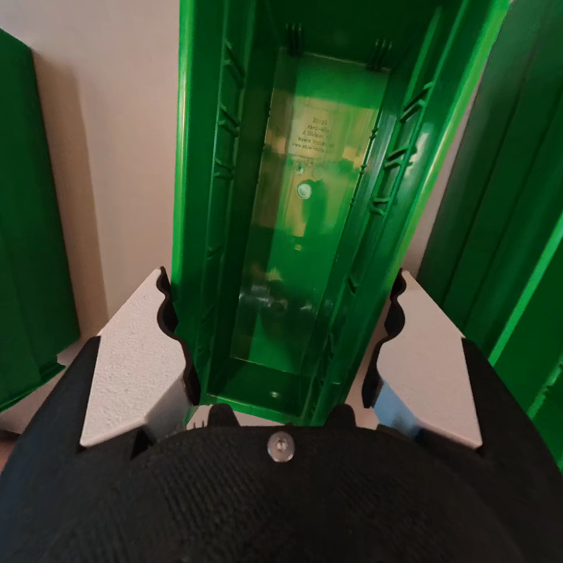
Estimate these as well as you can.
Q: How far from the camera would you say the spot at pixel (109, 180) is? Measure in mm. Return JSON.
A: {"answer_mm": 208}
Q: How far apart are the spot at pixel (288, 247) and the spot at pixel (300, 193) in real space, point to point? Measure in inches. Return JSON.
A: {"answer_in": 1.7}
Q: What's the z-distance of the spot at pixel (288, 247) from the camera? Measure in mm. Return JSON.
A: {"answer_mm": 197}
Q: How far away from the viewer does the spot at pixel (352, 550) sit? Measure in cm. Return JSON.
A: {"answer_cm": 3.8}
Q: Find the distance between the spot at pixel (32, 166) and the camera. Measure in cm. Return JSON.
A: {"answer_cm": 19.3}
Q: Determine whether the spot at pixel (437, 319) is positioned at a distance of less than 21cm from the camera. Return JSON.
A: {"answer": true}
